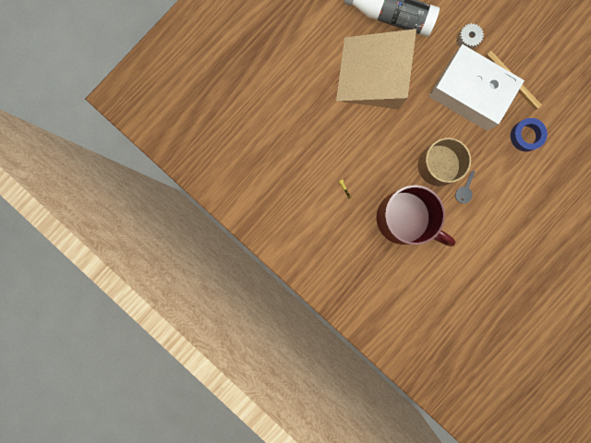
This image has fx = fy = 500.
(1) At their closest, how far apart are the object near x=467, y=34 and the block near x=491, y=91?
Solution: 0.6 inches
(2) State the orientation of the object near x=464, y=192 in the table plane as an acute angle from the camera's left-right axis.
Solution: 76 degrees
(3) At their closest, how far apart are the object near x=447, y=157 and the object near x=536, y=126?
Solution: 3.5 inches
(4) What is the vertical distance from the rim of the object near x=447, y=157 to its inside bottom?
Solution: 1.9 inches
